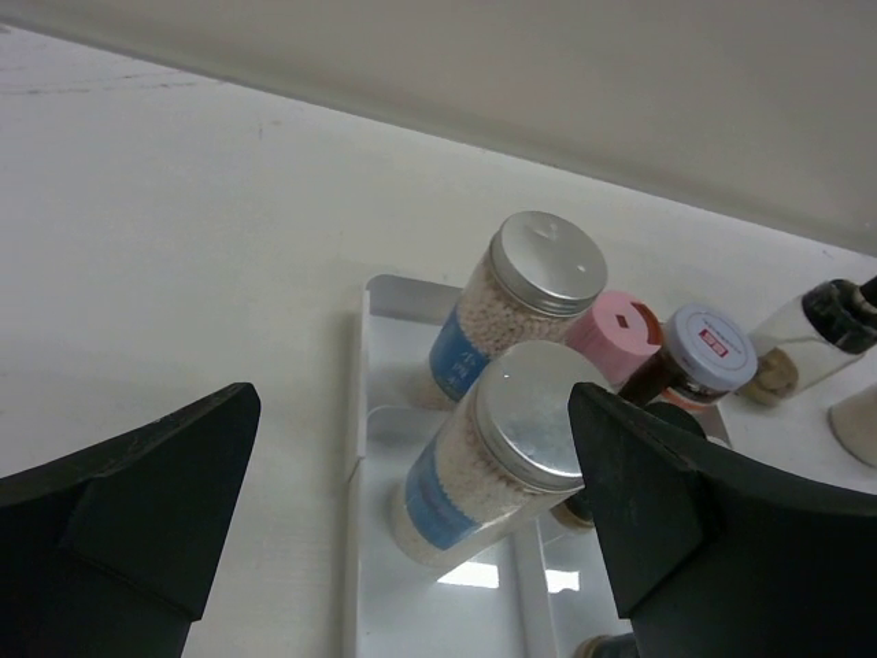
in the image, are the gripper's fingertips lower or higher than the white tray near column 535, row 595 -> Higher
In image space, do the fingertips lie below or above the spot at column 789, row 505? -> Above
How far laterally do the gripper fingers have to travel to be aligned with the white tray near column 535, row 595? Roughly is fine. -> Right by 64 mm
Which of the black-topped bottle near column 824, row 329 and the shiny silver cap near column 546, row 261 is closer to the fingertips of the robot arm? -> The shiny silver cap
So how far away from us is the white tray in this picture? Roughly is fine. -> Around 297 mm
